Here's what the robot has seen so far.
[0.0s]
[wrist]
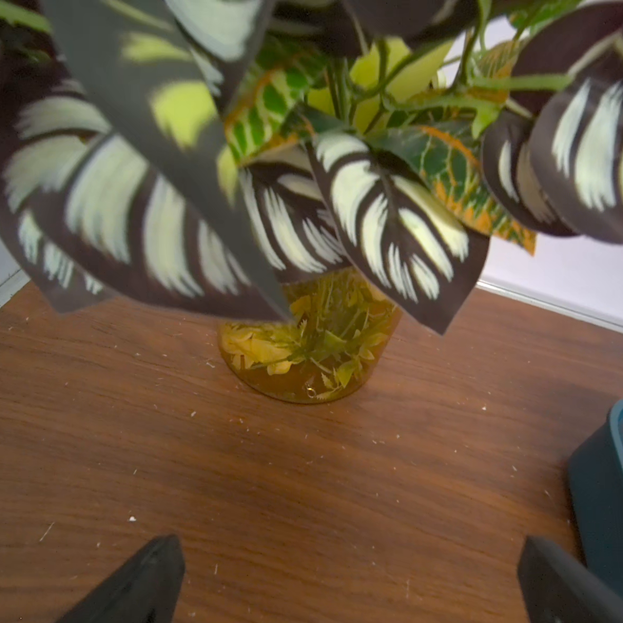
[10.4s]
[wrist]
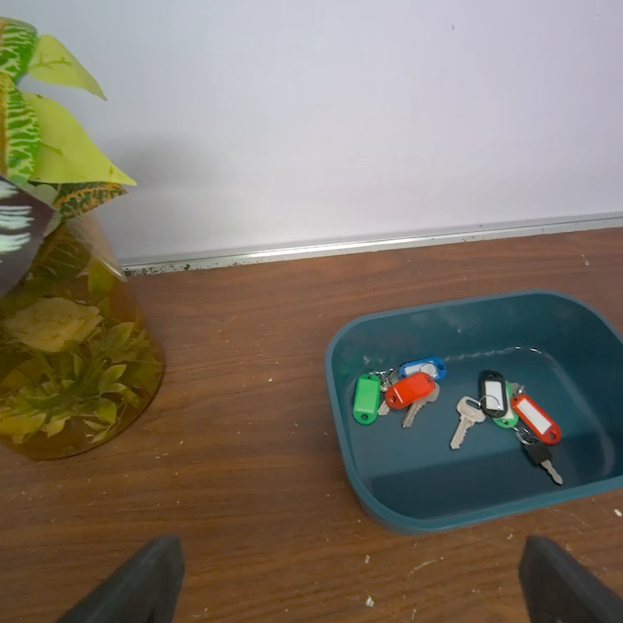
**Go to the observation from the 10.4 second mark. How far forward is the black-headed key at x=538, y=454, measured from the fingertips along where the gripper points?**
163 millimetres

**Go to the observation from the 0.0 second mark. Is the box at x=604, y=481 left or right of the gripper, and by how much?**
right 177 millimetres

